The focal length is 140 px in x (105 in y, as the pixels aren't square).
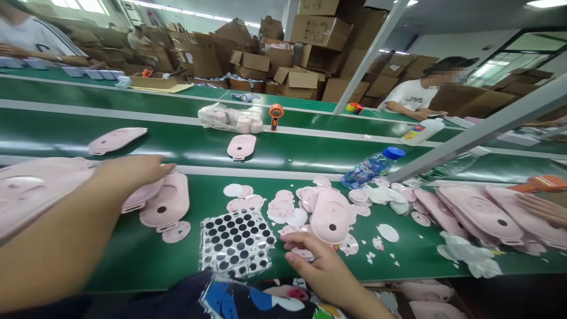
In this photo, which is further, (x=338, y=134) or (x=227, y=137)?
(x=338, y=134)

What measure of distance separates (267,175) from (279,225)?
0.627 ft

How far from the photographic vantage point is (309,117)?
6.612ft

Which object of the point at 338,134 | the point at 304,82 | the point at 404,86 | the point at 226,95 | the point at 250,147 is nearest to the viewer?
the point at 250,147

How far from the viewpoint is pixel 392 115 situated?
127.5 centimetres

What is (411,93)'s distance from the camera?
1.278 m

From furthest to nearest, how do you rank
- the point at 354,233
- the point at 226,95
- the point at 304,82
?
the point at 304,82
the point at 226,95
the point at 354,233

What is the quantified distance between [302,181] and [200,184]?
303 millimetres

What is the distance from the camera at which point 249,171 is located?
46.9 cm

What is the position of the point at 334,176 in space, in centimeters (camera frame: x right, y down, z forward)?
(18.1, 7.6, 49.1)

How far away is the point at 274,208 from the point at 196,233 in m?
0.183

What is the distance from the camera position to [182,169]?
445mm

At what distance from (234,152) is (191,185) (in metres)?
0.189

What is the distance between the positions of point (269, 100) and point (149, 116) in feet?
2.563

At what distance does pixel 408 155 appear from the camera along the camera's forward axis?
916 mm

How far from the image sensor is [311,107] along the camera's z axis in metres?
1.176

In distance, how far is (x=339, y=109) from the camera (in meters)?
0.951

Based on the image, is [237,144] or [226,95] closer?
[237,144]

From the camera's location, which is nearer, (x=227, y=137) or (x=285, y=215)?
(x=285, y=215)

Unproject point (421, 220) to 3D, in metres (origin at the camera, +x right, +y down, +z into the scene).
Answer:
(0.416, 0.242, 0.417)

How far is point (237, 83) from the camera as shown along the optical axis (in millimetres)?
1897

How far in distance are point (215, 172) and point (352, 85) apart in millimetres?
965

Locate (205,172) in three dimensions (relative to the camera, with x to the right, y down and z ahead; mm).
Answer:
(-246, 51, 442)
